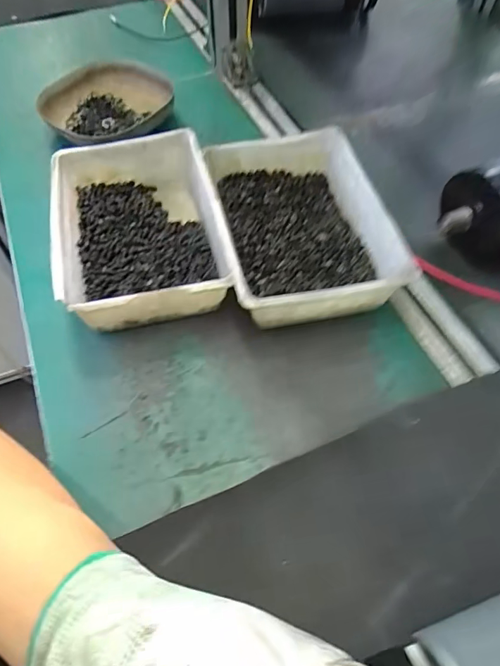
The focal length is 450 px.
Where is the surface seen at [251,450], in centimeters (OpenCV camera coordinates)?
(0.1, 8.5, 32.4)

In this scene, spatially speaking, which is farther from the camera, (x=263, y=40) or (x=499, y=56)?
(x=263, y=40)

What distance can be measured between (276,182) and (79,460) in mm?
312

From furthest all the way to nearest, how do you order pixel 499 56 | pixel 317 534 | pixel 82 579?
1. pixel 499 56
2. pixel 317 534
3. pixel 82 579

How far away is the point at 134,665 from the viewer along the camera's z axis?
0.148m

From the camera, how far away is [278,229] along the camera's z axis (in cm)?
41.1

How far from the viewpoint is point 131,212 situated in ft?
1.438

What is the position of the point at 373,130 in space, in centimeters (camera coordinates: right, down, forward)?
(14.6, -23.9, 52.7)

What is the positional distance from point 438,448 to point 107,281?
0.292 meters

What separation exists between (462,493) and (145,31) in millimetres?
724

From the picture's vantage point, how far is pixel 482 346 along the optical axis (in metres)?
0.364

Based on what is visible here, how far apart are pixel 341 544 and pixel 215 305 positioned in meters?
0.202

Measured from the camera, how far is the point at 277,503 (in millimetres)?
298

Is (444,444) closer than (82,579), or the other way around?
(82,579)

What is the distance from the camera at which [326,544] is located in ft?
0.950

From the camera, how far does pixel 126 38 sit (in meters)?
0.685

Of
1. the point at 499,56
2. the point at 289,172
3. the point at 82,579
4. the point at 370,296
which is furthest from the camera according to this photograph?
the point at 499,56

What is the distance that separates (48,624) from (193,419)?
16.8cm

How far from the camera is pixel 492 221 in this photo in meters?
0.393

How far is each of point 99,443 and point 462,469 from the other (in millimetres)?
257

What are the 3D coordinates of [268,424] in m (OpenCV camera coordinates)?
(0.014, 0.069, 0.336)

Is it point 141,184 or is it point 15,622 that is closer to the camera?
point 15,622

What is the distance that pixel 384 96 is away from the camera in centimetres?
55.9
